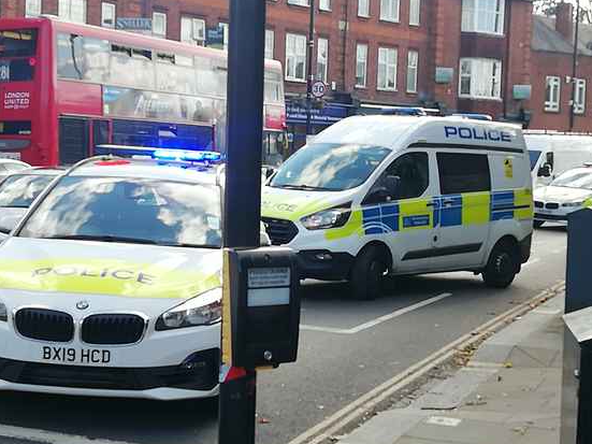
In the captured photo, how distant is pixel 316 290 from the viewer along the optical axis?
1385 cm

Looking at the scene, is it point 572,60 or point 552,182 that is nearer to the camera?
point 552,182

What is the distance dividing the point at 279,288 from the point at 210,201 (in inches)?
189

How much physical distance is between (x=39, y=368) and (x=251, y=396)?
118 inches

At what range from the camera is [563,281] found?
52.5 ft

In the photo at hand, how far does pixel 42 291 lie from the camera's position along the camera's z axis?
682 cm

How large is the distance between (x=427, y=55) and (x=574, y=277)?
46.4 metres

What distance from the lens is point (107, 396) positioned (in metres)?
6.66

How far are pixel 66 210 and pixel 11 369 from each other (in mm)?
1969

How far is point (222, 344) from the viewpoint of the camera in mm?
3926

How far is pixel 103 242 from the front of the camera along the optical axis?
7.82 meters

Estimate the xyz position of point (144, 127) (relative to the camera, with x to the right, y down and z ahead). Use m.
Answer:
(-3.34, -2.09, 23.86)

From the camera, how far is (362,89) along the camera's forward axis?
49741mm

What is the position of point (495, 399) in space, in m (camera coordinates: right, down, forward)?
(1.45, 1.29, 7.78)

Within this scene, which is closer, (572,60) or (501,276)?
(501,276)

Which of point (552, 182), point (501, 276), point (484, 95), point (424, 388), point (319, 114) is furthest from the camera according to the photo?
point (484, 95)

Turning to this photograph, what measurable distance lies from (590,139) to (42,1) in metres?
19.7

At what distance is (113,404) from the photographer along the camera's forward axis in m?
7.47

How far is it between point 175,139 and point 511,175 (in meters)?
11.7

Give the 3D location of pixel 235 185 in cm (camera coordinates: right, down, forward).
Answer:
(-22, -13, 391)

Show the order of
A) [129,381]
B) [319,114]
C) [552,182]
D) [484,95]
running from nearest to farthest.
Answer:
[129,381] → [552,182] → [319,114] → [484,95]

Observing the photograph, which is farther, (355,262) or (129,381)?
(355,262)

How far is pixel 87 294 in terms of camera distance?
22.2 feet
